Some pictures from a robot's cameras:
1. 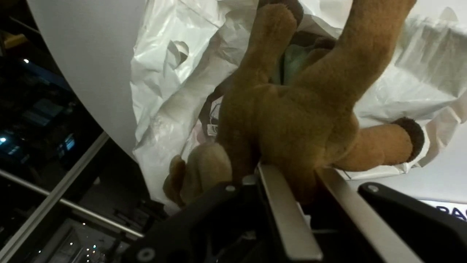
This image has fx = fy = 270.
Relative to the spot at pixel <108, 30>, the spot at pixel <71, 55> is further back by 2.4 in.
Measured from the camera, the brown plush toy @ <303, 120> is 4.8 in away.
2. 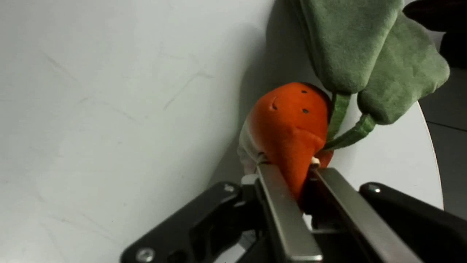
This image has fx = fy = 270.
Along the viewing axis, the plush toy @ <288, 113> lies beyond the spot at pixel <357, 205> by 1.3 in.
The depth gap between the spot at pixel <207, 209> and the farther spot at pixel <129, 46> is 2.7 in.
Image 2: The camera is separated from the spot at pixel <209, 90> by 7.5 in.
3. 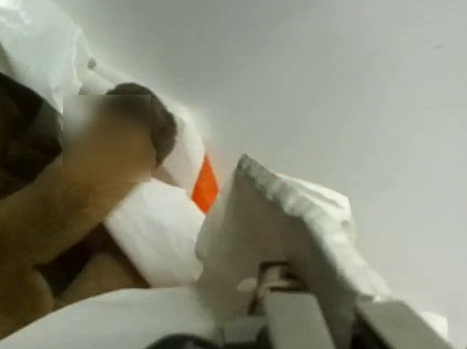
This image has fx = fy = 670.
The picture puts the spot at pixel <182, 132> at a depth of 10.3 in.
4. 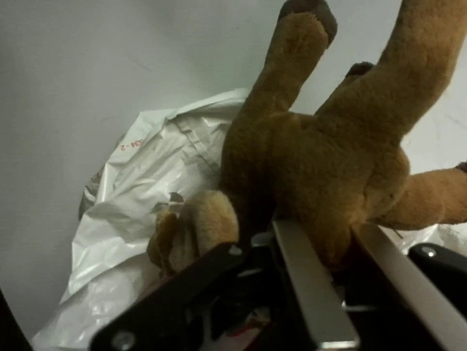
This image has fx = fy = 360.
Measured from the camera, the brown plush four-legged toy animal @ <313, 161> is 4.9 in away.
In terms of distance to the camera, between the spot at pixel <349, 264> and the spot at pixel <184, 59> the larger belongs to the spot at pixel <184, 59>.
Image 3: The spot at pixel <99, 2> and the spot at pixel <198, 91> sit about 2.2 in from each other.
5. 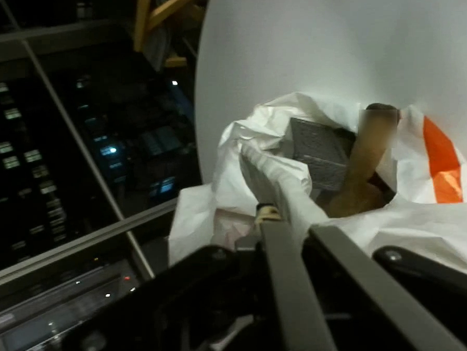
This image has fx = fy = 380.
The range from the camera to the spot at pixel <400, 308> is 3.6 in.
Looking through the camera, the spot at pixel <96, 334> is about 3.2 in away.
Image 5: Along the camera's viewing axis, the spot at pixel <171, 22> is 76.6 in out.
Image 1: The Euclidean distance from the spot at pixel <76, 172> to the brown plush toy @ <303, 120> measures 71.0 in.
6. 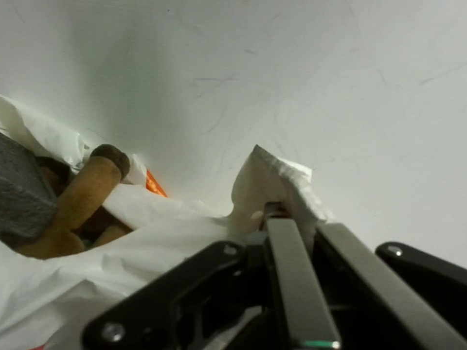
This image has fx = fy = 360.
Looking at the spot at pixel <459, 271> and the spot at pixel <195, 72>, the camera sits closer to the spot at pixel <459, 271>.
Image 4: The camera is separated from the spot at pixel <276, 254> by 4.6 in.
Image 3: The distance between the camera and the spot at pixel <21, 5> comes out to 9.8 in.
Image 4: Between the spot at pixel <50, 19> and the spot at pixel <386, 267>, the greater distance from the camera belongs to the spot at pixel <50, 19>.
